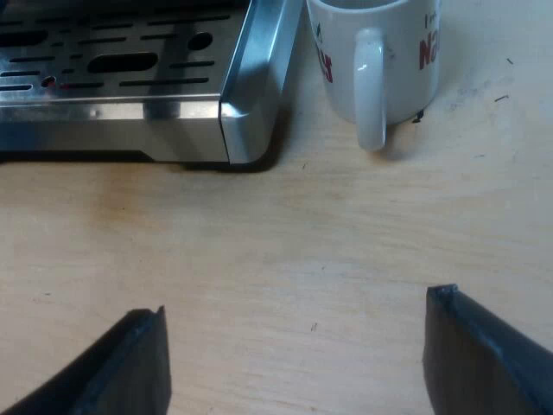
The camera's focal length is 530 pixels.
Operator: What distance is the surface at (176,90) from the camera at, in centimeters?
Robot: 35.0 centimeters
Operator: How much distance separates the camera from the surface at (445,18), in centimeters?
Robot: 41.7 centimeters
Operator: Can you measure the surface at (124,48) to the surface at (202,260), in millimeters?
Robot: 172 millimeters
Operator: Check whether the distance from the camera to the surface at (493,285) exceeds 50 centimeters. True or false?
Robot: false
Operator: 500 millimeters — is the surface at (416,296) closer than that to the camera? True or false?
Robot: true
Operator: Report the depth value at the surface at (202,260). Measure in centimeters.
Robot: 34.3 centimeters
